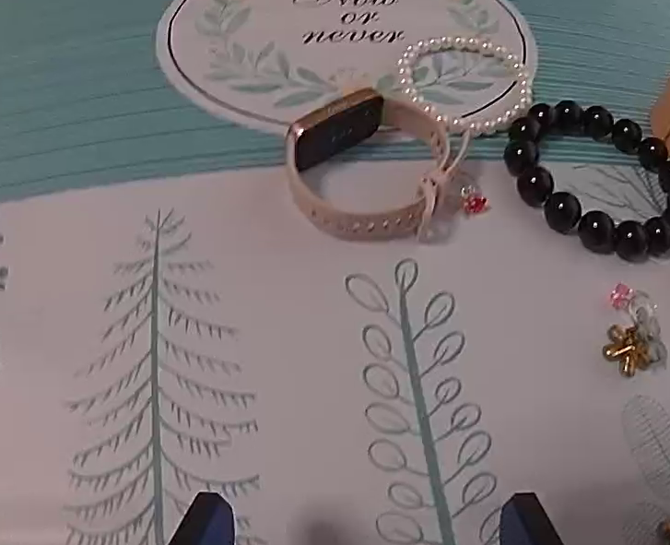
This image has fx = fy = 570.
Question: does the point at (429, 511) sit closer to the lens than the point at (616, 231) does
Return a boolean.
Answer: true

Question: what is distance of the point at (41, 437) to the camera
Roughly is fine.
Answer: ~6 inches

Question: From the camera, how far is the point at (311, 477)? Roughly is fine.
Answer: ~6 inches

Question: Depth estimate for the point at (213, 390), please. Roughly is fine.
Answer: ~7 inches

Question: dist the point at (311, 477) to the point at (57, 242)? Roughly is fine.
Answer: ~5 inches

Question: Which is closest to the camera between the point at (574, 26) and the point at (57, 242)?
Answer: the point at (57, 242)

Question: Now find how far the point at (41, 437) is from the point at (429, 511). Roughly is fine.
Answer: ~5 inches

